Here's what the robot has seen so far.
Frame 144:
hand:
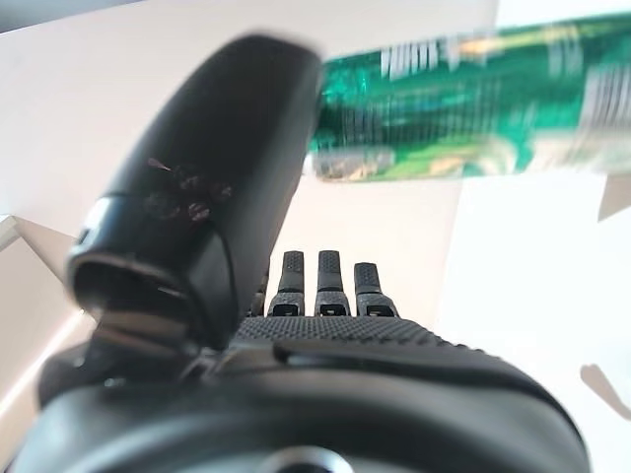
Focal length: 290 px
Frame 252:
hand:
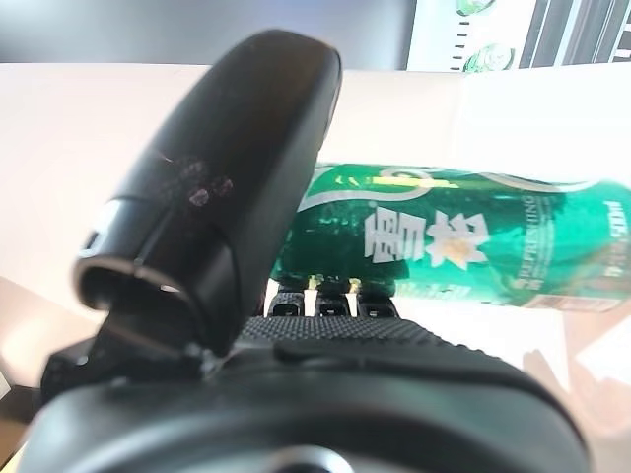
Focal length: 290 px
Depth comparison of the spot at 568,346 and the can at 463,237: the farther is the spot at 568,346.
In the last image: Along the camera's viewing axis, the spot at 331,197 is 5 in out.
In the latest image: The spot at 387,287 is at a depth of 5 in.
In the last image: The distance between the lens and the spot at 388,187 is 5 in.
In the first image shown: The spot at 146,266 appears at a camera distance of 2 in.
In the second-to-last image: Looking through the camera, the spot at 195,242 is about 2 in away.
